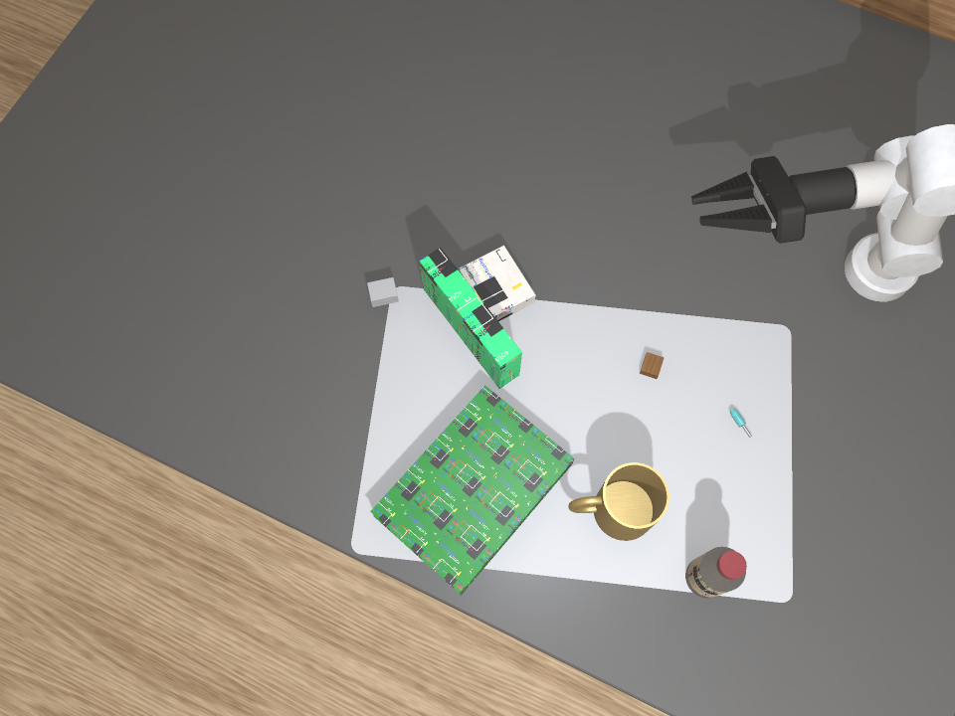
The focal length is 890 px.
which is nearer, the block at pixel (382, 291) or point (440, 609)
Answer:
block at pixel (382, 291)
How far away does the bottle at pixel (716, 572) sit from the point where this was shot (inches)? Digits only.
Answer:
39.5
Could you work out the distance between the box at pixel (471, 318) and point (500, 364) (inches)? Digits only.
Answer:
2.8
If I drew a straight line from the block at pixel (382, 291) to the bottle at pixel (716, 572), how long would it be (inches)? Digits only.
Answer:
22.1
